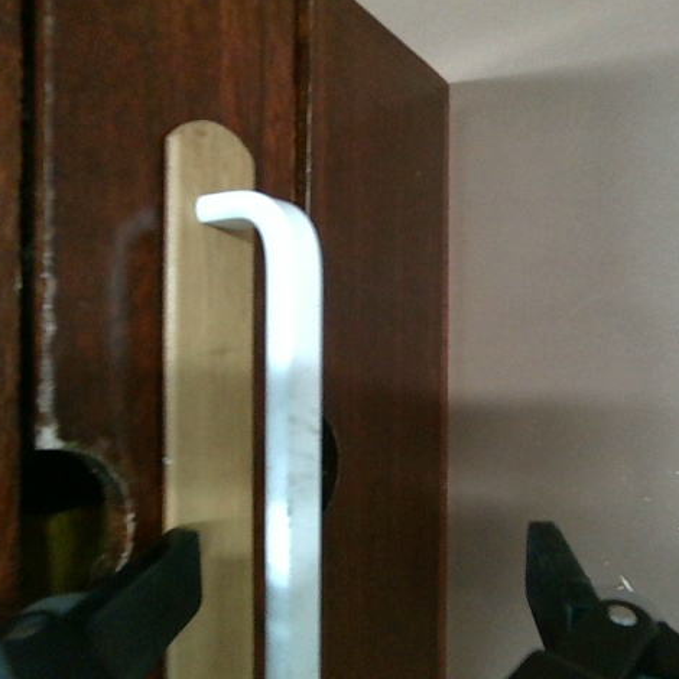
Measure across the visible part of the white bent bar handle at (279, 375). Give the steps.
True size ≈ 11.3 cm
Edges: (252, 191), (319, 635)
Size in pixels = √((319 − 252)² + (635 − 191)²) = 449 px
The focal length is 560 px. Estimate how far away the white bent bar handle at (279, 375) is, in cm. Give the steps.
Distance = focal length × true size ÷ size in pixels = 560 × 11.3 ÷ 449 = 14.1 cm
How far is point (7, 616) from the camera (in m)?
0.112
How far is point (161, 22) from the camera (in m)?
0.140
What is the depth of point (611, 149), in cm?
24.2
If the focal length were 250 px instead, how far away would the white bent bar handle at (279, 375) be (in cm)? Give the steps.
Distance = focal length × true size ÷ size in pixels = 250 × 11.3 ÷ 449 = 6.3 cm
